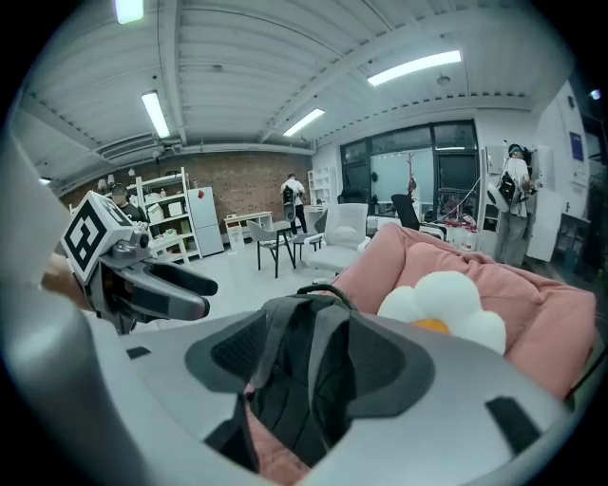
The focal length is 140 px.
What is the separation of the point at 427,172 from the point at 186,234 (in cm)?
545.3

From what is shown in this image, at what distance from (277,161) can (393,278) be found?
4.677 meters

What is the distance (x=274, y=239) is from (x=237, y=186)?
2738 mm

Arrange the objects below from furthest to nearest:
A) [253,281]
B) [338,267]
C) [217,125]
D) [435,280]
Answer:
[217,125] → [253,281] → [338,267] → [435,280]

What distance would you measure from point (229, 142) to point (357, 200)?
11.989 feet

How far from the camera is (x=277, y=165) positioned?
410.8 cm

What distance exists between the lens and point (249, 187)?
3755 millimetres

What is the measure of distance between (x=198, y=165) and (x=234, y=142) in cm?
115.1

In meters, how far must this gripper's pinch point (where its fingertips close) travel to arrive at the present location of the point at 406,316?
0.343

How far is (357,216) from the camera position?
4.554 ft

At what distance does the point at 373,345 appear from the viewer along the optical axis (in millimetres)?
61

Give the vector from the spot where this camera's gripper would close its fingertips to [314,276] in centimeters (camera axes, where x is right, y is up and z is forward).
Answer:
(10.4, -40.8, 179.9)

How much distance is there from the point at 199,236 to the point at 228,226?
0.709m

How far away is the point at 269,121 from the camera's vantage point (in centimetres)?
272.9

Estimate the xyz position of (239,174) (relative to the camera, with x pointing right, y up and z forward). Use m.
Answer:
(-1.865, 1.885, 3.513)

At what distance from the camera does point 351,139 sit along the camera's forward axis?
349.4 centimetres

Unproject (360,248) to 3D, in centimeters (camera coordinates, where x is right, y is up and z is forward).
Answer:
(42.4, -4.5, 111.4)

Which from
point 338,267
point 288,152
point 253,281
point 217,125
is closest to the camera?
point 338,267

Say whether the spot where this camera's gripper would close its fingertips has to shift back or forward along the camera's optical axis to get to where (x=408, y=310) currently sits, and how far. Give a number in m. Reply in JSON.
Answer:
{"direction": "forward", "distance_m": 0.189}

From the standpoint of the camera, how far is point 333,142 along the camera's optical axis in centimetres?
384.4

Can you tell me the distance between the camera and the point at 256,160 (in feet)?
12.095

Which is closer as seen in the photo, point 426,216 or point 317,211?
point 426,216

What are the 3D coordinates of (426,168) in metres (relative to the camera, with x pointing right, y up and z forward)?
(2.646, 1.663, 2.457)

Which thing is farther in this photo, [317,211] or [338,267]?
[317,211]

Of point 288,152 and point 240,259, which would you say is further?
point 288,152

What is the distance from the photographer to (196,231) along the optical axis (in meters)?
2.661

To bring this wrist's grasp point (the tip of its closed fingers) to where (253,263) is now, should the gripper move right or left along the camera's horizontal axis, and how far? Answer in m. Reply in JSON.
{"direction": "left", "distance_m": 0.961}
